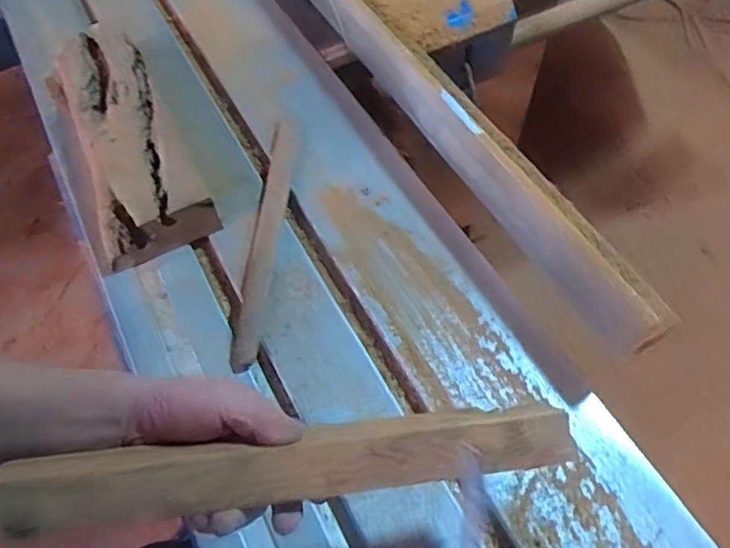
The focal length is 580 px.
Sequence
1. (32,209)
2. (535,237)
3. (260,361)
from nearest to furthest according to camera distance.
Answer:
(260,361)
(535,237)
(32,209)

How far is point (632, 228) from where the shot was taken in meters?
1.611

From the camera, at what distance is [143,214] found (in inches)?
23.72

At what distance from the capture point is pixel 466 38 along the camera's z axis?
0.777 m

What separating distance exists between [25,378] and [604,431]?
47.4 cm

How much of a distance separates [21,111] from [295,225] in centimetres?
150.4

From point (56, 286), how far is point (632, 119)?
1782 mm

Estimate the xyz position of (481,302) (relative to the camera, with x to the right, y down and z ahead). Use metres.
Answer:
(0.121, 0.030, 0.606)

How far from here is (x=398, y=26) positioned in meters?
0.758

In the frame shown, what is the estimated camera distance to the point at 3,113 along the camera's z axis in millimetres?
1764

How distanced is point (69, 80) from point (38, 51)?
4.63 inches

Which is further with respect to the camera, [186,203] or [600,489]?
[186,203]

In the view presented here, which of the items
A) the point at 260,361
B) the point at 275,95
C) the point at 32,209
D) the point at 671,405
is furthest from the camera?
the point at 32,209

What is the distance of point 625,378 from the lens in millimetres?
1590

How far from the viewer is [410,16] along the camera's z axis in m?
0.748

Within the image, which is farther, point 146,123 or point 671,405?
point 671,405

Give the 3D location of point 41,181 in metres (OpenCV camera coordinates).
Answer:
(-0.958, -0.273, 1.723)

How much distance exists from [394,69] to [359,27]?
0.401 ft

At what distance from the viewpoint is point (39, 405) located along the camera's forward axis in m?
0.383

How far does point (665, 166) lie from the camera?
1812 mm

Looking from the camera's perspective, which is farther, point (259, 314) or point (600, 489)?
point (259, 314)

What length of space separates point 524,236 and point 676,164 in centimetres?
142.4

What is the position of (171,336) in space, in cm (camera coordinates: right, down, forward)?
(-19.4, 6.2, 58.2)
